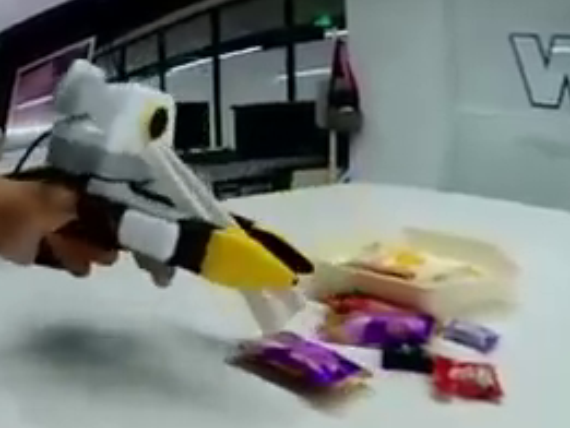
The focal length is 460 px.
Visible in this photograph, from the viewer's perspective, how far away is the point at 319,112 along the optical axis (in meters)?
2.73

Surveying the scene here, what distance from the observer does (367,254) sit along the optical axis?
1.520 ft

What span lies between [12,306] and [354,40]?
2688 mm

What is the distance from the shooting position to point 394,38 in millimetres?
2560

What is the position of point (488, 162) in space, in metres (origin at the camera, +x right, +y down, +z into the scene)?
(0.597, -0.167, 1.256)

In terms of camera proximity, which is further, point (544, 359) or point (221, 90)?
point (221, 90)

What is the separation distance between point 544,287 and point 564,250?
22.5cm

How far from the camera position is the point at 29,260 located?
29.1 cm

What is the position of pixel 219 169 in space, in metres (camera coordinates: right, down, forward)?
(-0.328, -0.231, 2.305)

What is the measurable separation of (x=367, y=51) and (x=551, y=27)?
113.0 cm

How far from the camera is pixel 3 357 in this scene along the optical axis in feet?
0.89

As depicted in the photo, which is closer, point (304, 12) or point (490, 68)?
point (490, 68)

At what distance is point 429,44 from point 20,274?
2.53 meters

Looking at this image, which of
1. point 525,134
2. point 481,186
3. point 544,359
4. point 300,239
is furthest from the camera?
point 481,186

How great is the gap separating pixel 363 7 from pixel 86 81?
2.73 metres

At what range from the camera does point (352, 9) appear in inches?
104.72

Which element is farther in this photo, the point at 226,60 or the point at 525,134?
the point at 226,60

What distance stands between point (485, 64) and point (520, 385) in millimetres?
2578

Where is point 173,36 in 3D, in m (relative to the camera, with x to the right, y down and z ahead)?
(-1.089, -1.861, 4.363)

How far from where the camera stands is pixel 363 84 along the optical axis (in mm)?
2708

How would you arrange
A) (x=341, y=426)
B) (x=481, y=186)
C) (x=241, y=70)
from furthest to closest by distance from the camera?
(x=241, y=70)
(x=481, y=186)
(x=341, y=426)

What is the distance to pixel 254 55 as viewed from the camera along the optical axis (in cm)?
388.2

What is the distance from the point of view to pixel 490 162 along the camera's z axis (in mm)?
1248
